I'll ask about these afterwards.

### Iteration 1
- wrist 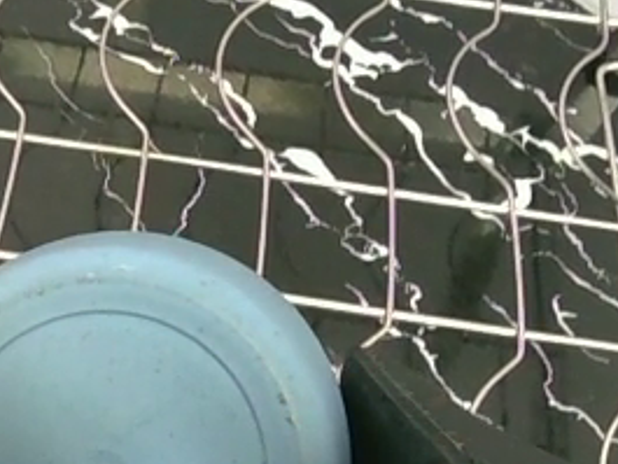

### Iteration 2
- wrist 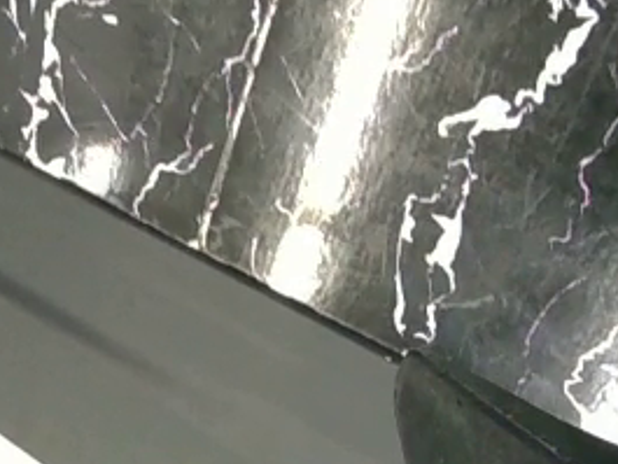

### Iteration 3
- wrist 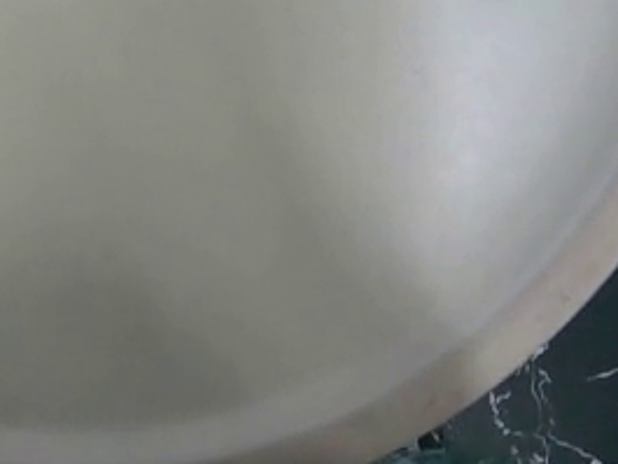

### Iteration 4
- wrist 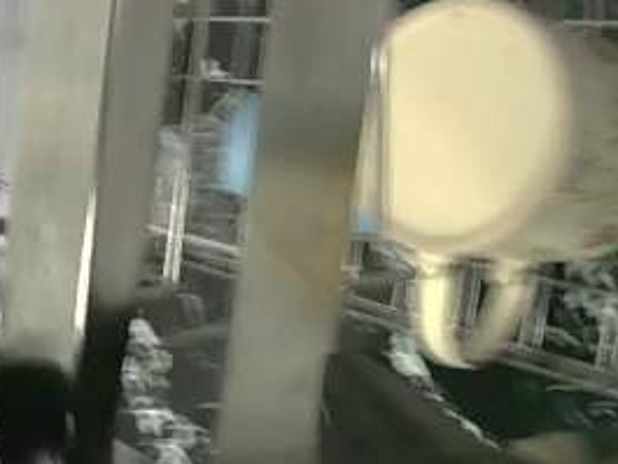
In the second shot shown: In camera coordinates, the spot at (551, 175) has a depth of 10 inches.
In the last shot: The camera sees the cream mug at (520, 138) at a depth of 14 inches.
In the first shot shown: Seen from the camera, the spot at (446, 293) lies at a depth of 13 inches.
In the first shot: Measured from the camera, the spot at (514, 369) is 13 inches away.
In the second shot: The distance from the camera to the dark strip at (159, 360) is 13 inches.
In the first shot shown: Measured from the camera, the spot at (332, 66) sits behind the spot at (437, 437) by 10 inches.
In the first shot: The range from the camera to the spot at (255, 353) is 4 inches.
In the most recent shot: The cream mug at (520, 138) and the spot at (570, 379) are 8 inches apart.
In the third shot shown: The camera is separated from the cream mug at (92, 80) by 3 inches.
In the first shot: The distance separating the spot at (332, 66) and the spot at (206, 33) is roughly 2 inches.
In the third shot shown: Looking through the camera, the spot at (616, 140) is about 3 inches away.
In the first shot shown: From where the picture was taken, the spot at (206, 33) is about 14 inches away.
